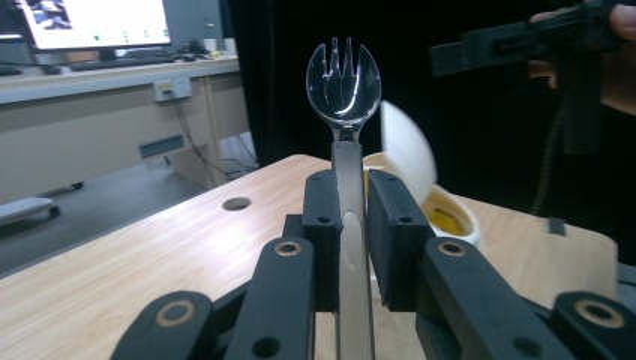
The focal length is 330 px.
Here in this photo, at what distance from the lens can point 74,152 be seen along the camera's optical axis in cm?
130.3

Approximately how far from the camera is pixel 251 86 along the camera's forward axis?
60.69 inches

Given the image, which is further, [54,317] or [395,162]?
[54,317]

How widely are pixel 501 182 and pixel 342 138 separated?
1.085 metres

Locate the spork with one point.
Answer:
[342, 83]

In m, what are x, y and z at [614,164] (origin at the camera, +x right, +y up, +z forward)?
(0.772, 0.042, 0.843)

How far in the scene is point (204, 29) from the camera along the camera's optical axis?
271.7cm

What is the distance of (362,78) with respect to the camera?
0.446 ft

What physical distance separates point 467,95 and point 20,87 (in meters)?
1.517

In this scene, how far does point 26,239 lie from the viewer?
150.4cm

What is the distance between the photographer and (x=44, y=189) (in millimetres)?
1265

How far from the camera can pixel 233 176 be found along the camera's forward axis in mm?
1929

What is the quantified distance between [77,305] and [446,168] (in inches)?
42.43

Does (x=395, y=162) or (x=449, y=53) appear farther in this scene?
(x=449, y=53)

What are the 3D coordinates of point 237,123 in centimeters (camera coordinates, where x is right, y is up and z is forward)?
(-44.8, 31.4, 180.9)

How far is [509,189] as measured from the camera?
40.57 inches

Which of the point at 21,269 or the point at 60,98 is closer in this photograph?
the point at 60,98

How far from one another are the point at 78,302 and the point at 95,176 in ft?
4.013
